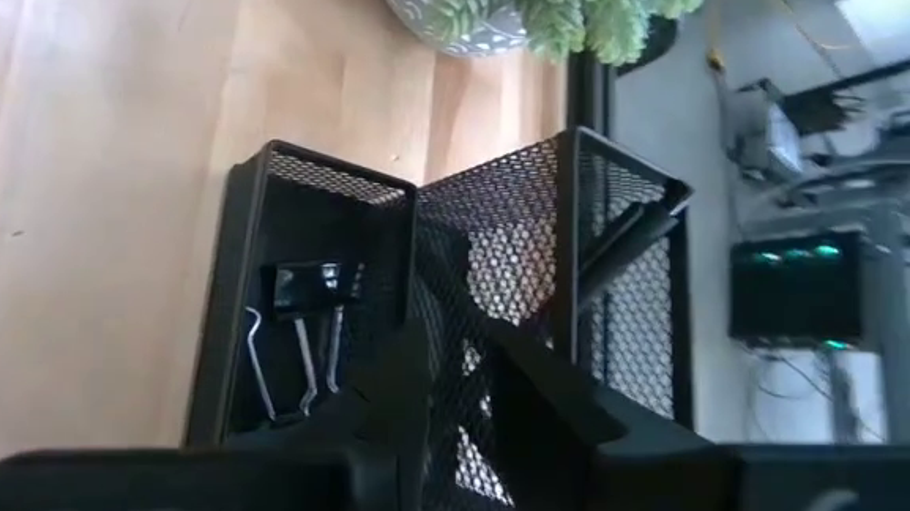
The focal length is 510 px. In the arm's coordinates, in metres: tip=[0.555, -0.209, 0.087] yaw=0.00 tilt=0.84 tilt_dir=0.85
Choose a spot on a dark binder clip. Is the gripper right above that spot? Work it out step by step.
Dark binder clip: pixel (303, 289)
Going straight down, the gripper lands at: (309, 349)
Gap right in the image ≈ -0.005 m
Gap up in the image ≈ 0.019 m
Image right, in the arm's axes = (cos(yaw), sin(yaw)) = (cos(0.00), sin(0.00)) = (1.000, 0.000)
Image up, in the arm's axes = (-sin(yaw), cos(yaw)) = (0.000, 1.000)
Move = gap right × image right + gap up × image up = -0.005 × (1.000, 0.000) + 0.019 × (0.000, 1.000) = (-0.005, 0.019) m
New position = tip + move = (0.555, -0.209) + (-0.005, 0.019) = (0.550, -0.190) m
Distance to move = √((-0.005)² + 0.019²) = 0.01965 m
Lined up (within 0.02 m)? 0.01965 < 0.02, so yes
